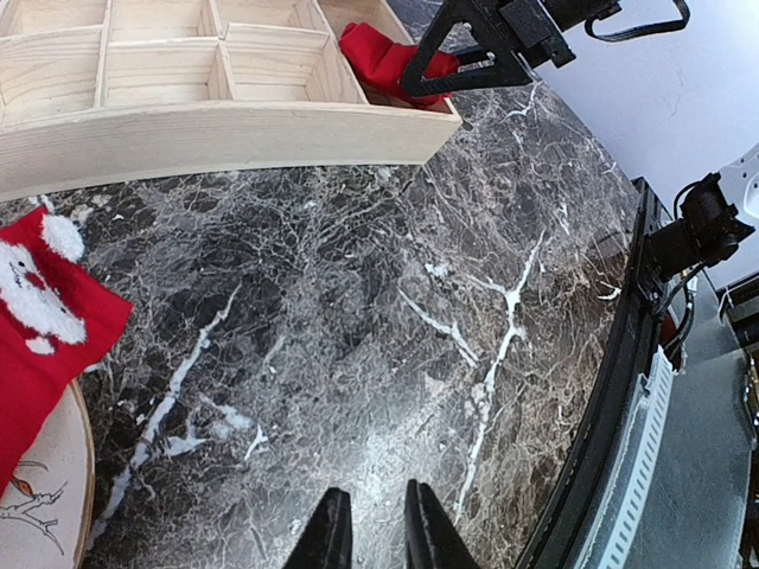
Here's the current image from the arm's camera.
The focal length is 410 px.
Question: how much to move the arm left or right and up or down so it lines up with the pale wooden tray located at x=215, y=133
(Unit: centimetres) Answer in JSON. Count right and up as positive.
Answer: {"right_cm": -8.3, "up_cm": 7.9}

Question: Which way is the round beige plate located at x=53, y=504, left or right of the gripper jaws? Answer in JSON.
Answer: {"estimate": "left"}

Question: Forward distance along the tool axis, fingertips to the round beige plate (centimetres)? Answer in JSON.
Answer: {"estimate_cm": 0.7}

